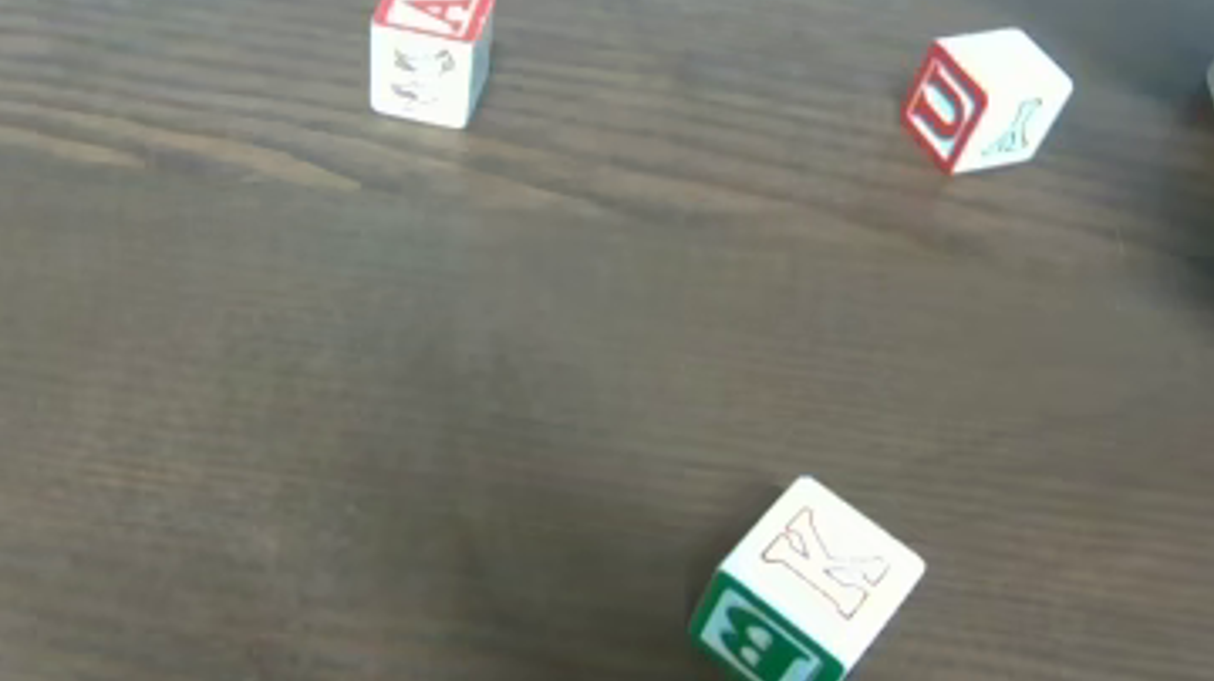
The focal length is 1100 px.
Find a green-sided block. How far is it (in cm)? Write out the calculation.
Position in the image: (807, 598)
Edges: (739, 675), (863, 516)
Apparent size = √((863 - 739)² + (675 - 516)²) = 202 px
True size ≈ 4.0 cm
Depth = focal length × true size / apparent size = 1100 × 4.0 / 202 = 21.8 cm
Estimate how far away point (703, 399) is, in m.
0.270
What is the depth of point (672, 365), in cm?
27.6
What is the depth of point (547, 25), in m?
0.364
